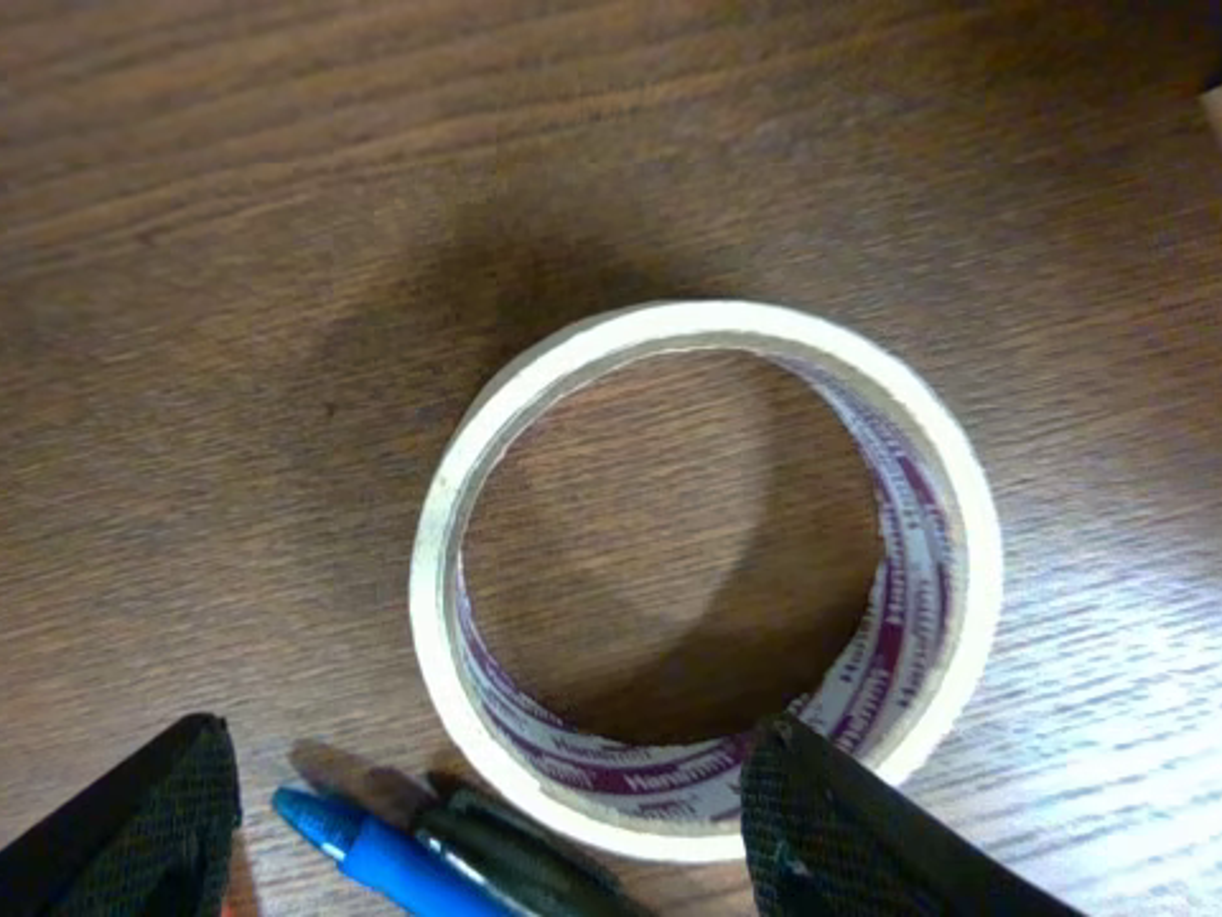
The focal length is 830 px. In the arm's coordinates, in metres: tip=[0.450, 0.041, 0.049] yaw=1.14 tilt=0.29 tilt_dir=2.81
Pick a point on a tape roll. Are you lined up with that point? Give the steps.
Tape roll: pixel (640, 801)
Going straight down, the gripper lands at: (502, 588)
Gap right in the picture ≈ 0.024 m
Gap up in the picture ≈ -0.031 m
Picture right, in the arm's axes = (cos(yaw), sin(yaw)) = (cos(1.14), sin(1.14)) = (0.418, 0.909)
Picture up, in the arm's axes = (-sin(yaw), cos(yaw)) = (-0.909, 0.418)
Move = gap right × picture right + gap up × picture up = 0.024 × (0.418, 0.909) + (-0.031) × (-0.909, 0.418) = (0.038, 0.009) m
New position = tip + move = (0.450, 0.041) + (0.038, 0.009) = (0.488, 0.050) m
Length of the move = √(0.038² + 0.009²) = 0.039 m
Lined up (within 0.02 m)? 0.039 ≥ 0.02, so no
